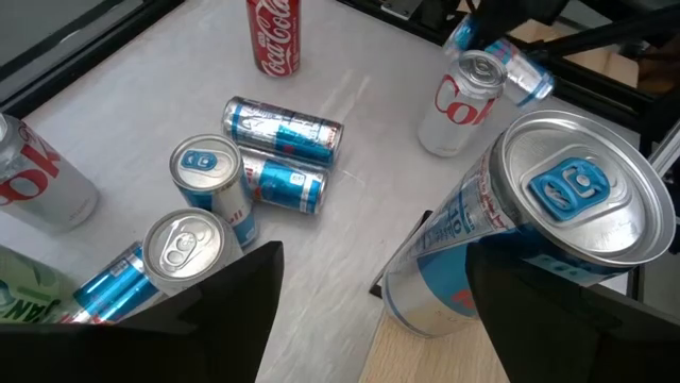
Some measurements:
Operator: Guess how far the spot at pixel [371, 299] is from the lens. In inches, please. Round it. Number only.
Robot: 14
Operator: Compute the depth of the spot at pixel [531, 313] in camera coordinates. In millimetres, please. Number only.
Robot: 74
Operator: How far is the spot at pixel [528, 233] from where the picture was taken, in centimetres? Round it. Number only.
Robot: 10
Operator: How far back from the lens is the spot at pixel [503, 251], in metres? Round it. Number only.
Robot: 0.10
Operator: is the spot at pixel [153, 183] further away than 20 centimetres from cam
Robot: yes
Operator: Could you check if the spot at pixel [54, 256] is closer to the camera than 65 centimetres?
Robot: yes
